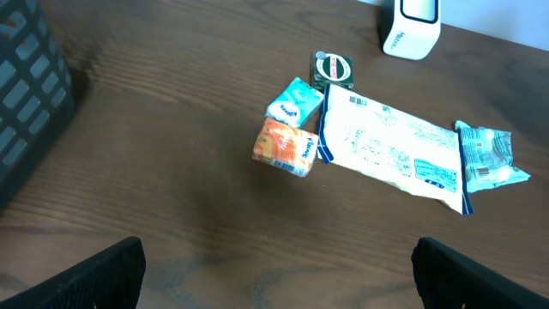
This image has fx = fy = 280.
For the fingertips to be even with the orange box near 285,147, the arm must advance 243mm.
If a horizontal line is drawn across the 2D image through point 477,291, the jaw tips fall above it.
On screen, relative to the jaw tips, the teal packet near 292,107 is higher.
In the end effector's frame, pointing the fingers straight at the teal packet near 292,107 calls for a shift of 21mm right and 35mm down.
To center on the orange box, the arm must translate right.
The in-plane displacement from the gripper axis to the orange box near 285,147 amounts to 11mm right and 71mm down.
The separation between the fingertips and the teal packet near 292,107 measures 292mm.
